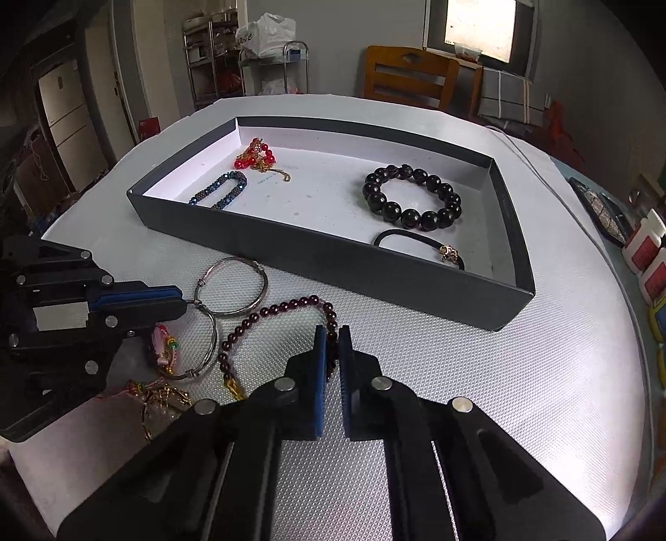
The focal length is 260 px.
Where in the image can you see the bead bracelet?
(291, 328)

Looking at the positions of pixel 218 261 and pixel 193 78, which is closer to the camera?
pixel 218 261

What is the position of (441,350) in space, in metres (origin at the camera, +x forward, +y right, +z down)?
(0.125, 0.060, 0.042)

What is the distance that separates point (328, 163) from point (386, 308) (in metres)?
0.169

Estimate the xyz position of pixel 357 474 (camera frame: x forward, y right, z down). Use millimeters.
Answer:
(87, 12, 89)

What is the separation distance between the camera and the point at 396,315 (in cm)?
13.9

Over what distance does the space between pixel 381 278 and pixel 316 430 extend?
0.270ft

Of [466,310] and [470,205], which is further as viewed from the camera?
[470,205]

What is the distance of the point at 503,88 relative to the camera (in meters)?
0.636

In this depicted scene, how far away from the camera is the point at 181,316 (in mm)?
137

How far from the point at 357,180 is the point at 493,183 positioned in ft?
0.418

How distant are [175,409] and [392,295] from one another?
0.132 metres

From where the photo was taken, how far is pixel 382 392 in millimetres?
74

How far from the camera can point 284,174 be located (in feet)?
0.748

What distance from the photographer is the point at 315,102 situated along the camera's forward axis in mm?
424

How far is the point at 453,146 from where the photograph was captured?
20.5cm

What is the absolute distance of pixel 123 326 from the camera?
9.7 centimetres

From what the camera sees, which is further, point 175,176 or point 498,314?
point 175,176
